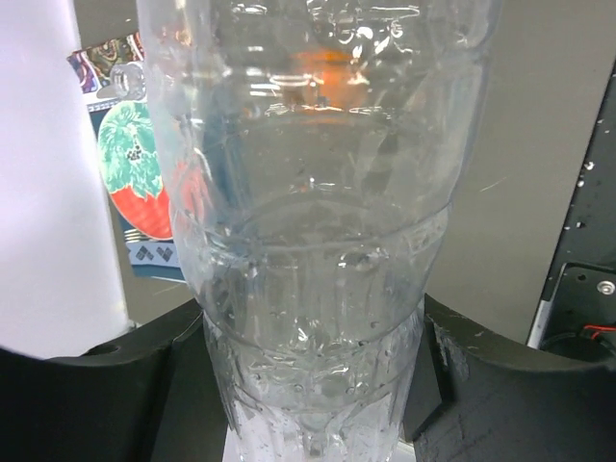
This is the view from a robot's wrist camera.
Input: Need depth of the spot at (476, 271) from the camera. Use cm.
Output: Its depth is about 42 cm.
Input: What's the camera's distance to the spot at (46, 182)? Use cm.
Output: 63 cm, roughly.
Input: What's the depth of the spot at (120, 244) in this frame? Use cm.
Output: That's 73 cm.
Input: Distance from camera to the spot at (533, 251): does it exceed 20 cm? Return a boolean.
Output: True
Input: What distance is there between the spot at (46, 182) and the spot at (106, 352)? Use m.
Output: I get 0.70 m.
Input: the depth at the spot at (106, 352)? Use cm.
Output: 7 cm, roughly.
